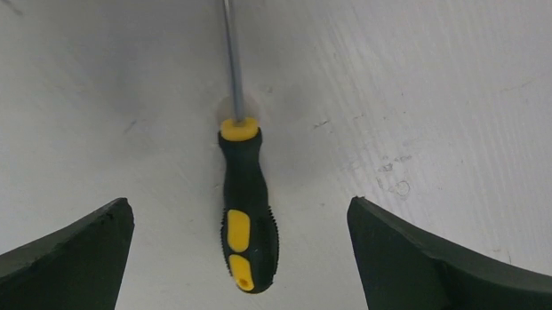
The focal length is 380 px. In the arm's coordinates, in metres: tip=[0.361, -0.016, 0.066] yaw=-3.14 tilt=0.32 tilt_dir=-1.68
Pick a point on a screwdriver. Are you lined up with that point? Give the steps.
Screwdriver: pixel (248, 225)
Where the gripper would land: (240, 155)
Offset right in the picture ≈ 0.003 m
Offset up in the picture ≈ -0.038 m
Picture right, in the arm's axes = (cos(yaw), sin(yaw)) = (cos(-3.14), sin(-3.14)) = (-1.000, -0.002)
Picture up, in the arm's axes = (-sin(yaw), cos(yaw)) = (0.002, -1.000)
Move = offset right × picture right + offset up × picture up = 0.003 × (-1.000, -0.002) + (-0.038) × (0.002, -1.000) = (-0.003, 0.038) m
Goal = tip + move = (0.361, -0.016) + (-0.003, 0.038) = (0.358, 0.022) m
Length of the move = √((-0.003)² + 0.038²) = 0.038 m
Lined up (within 0.02 m)? 0.038 ≥ 0.02, so no
